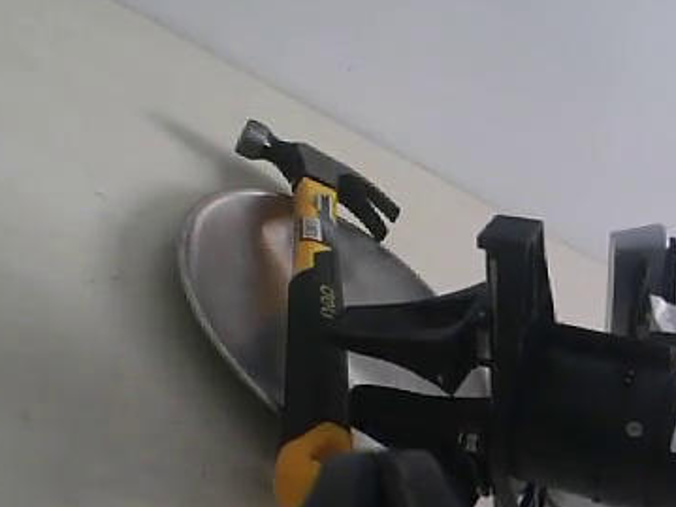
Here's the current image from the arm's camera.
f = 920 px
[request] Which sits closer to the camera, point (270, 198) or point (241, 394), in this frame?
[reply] point (241, 394)
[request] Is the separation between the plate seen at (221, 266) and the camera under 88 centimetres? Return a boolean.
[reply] true
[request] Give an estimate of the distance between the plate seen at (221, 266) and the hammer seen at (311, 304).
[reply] roughly 6.1 centimetres
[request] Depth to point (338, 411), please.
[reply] roughly 38.2 centimetres
